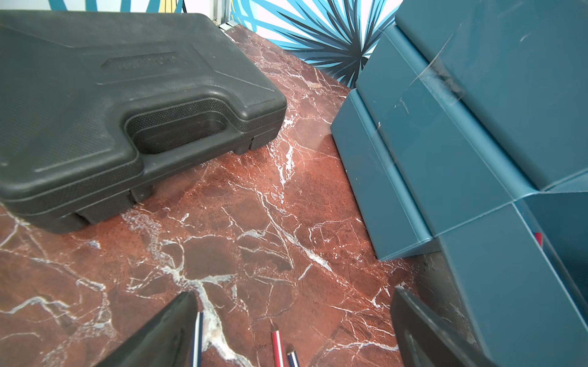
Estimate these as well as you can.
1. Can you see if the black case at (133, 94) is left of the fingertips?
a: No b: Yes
b
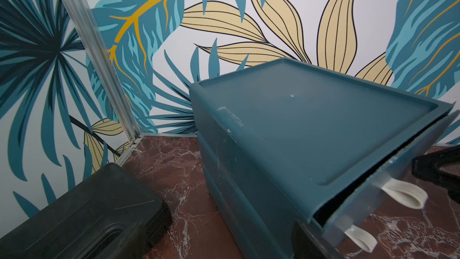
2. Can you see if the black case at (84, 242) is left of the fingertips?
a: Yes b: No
a
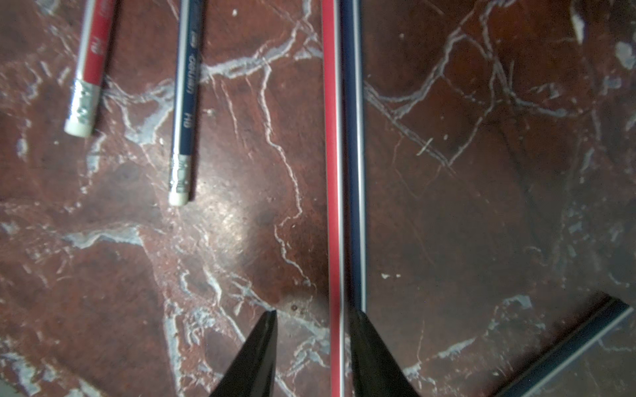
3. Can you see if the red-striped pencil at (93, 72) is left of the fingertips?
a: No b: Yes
b
